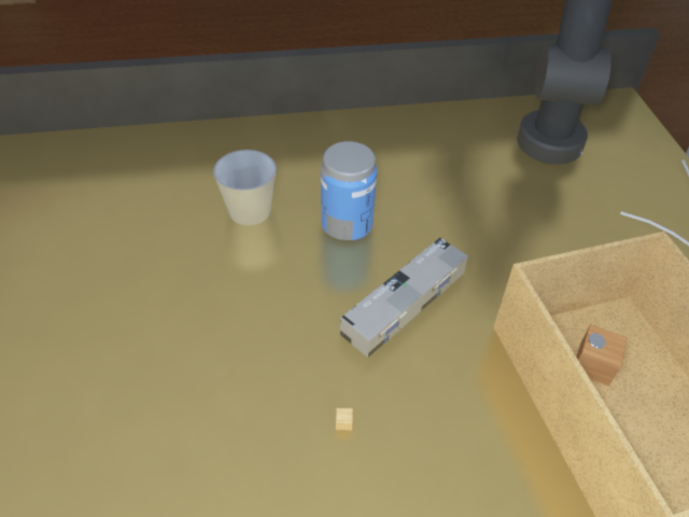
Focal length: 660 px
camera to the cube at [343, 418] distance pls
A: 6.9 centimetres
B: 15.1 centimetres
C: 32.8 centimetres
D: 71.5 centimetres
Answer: D
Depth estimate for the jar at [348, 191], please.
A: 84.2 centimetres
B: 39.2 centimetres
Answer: A
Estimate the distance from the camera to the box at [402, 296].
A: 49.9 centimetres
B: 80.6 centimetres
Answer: B
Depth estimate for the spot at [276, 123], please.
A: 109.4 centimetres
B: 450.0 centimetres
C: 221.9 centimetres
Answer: A
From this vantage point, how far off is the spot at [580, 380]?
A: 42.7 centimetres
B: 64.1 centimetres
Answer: B
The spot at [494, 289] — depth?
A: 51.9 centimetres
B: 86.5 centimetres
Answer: B
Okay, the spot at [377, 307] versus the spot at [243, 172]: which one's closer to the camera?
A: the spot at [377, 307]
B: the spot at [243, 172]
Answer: A
